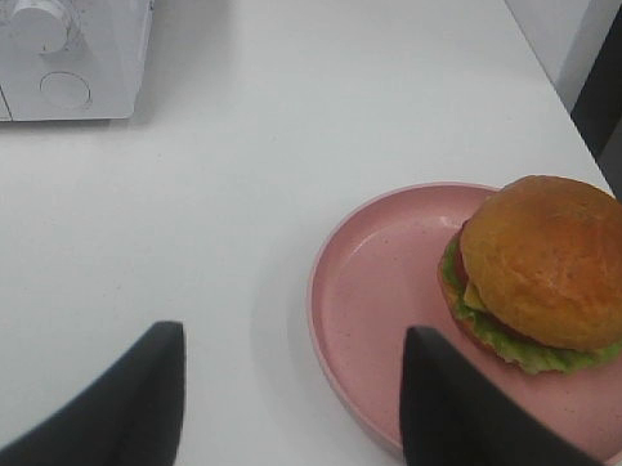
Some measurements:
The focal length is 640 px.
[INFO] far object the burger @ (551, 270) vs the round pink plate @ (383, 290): the round pink plate
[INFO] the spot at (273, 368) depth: 15.2 inches
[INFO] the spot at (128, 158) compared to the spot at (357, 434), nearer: the spot at (357, 434)
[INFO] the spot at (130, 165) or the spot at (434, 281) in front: the spot at (434, 281)
